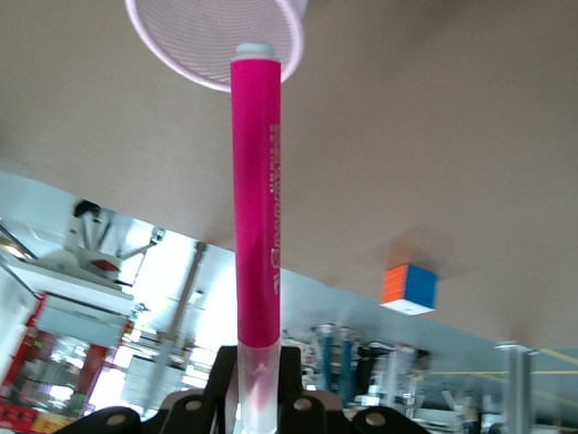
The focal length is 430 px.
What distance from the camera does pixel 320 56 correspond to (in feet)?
1.097

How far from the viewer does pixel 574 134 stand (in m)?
0.351

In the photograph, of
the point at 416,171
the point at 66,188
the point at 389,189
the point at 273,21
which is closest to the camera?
the point at 273,21

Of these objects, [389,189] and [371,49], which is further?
[389,189]

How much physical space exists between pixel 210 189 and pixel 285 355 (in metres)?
0.475

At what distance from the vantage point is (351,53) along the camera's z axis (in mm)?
326

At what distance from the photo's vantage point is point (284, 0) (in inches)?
7.20

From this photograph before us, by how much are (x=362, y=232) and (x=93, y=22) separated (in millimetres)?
429

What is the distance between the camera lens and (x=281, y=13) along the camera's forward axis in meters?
0.255

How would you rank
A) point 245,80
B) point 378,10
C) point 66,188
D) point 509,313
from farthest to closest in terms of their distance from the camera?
point 509,313
point 66,188
point 378,10
point 245,80

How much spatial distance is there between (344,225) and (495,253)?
210 millimetres

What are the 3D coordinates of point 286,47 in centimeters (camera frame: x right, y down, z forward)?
(-0.1, -10.1, 25.2)

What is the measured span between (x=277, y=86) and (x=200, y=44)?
5.66 inches

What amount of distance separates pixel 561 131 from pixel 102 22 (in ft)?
1.281

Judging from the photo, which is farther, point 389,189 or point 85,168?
point 85,168

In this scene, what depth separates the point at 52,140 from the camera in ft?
1.888

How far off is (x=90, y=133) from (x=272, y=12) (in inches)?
14.43

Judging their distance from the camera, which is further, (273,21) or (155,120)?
(155,120)

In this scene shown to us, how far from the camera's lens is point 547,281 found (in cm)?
64.5

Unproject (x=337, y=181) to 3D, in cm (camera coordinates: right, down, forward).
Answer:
(5.7, -4.2, 50.8)

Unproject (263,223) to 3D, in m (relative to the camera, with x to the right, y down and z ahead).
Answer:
(-0.007, 0.002, 0.126)

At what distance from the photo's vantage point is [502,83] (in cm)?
32.0

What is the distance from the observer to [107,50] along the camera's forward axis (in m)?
0.382
